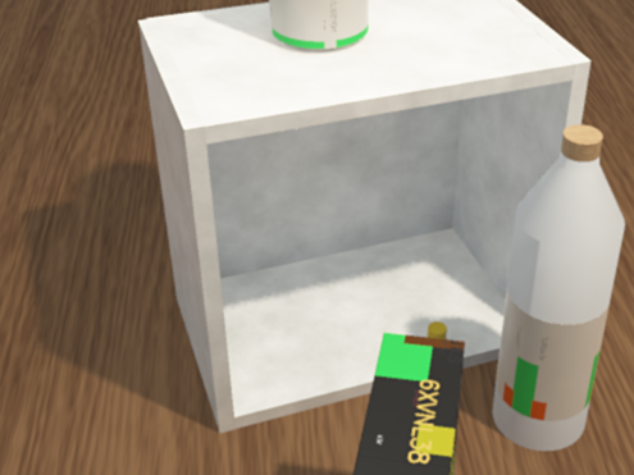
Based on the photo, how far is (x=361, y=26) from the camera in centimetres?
81.8

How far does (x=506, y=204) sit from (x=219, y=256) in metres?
0.313

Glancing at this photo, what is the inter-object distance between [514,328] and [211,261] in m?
0.263

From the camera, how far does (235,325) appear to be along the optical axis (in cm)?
100.7

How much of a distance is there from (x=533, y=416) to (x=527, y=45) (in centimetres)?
32.9

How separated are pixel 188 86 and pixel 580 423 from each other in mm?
462

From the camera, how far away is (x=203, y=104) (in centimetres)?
74.8

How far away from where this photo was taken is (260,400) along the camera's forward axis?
92.2cm

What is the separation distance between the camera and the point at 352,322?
1007mm

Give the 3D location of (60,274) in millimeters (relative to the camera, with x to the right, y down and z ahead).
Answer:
(-288, 42, 1108)

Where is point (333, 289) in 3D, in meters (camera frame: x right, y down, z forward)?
(0.018, 0.057, 1.050)

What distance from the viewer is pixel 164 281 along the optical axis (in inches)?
43.07

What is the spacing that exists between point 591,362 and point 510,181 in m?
0.215

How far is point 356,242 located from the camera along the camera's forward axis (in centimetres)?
110.2

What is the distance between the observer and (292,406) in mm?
922

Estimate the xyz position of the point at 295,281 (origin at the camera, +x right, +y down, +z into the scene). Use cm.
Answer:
(-2.4, 4.8, 106.4)

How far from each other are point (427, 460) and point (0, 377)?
1.736 ft

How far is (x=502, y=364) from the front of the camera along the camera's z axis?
0.863m
